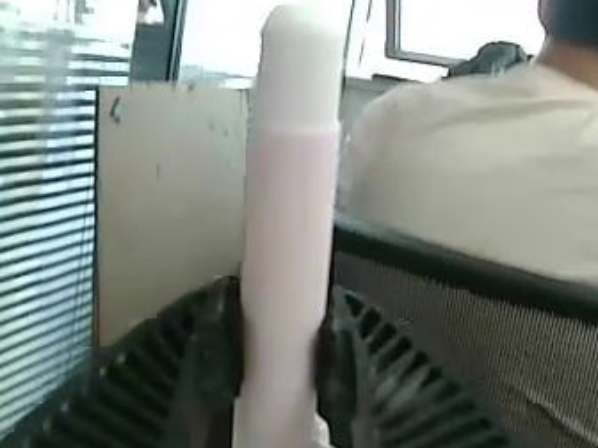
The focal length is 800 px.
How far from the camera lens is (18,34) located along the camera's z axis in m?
1.045

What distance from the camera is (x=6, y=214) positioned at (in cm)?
109.4

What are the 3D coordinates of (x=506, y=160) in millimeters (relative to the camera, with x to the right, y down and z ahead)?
(204, -62, 784)

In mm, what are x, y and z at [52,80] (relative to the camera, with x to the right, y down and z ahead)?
(-344, -201, 1120)

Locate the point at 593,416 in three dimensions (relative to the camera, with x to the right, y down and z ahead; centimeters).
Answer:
(24.5, 16.0, 67.4)

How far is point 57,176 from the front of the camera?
1168mm

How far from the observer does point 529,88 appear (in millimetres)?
821

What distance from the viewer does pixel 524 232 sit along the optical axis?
2.501 feet

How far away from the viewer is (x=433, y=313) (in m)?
0.684

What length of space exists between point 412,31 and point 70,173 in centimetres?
133.3

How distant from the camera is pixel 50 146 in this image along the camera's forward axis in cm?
114.4

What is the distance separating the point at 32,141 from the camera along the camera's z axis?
1.109 meters

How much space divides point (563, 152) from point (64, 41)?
2.316 ft

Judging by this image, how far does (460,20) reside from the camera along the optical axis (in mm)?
2187
